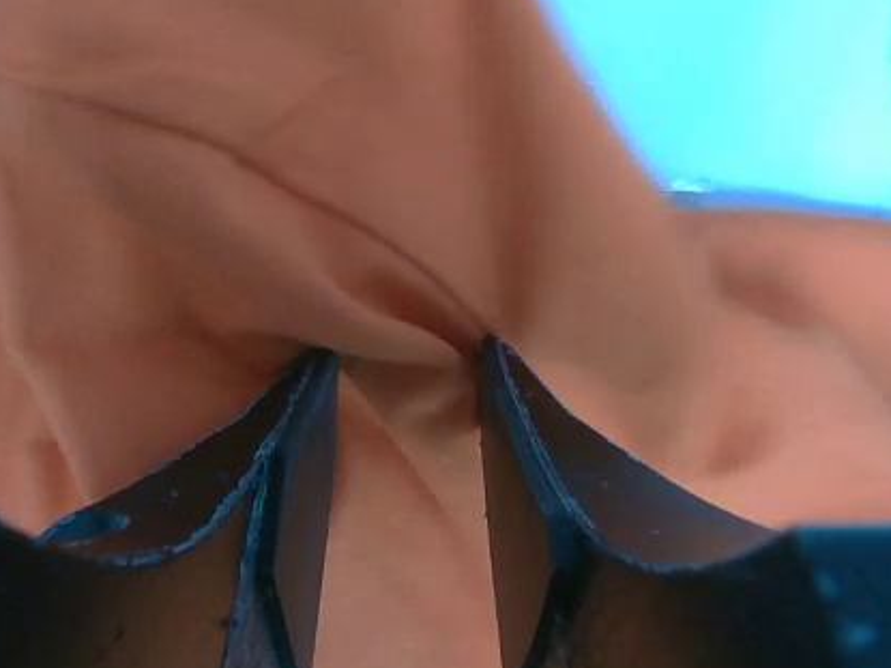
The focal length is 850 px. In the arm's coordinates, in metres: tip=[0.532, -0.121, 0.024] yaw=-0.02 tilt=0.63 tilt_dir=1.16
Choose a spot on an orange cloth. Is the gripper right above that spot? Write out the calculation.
Orange cloth: at (275, 112)
Spot straight below the gripper: (404, 361)
Error right in the picture ~ -0.021 m
Error up in the picture ~ 0.045 m
Picture right, in the arm's axes = (cos(yaw), sin(yaw)) = (cos(-0.02), sin(-0.02)) = (1.000, -0.020)
Picture up, in the arm's axes = (-sin(yaw), cos(yaw)) = (0.020, 1.000)
Move = error right * picture right + error up * picture up = -0.021 * (1.000, -0.020) + 0.045 * (0.020, 1.000) = (-0.020, 0.045) m
Target = tip + move = (0.532, -0.121) + (-0.020, 0.045) = (0.512, -0.076) m
Length of the move = sqrt((-0.020)**2 + 0.045**2) = 0.049 m
Lined up (within 0.02 m)? 0.049 >= 0.02, so no
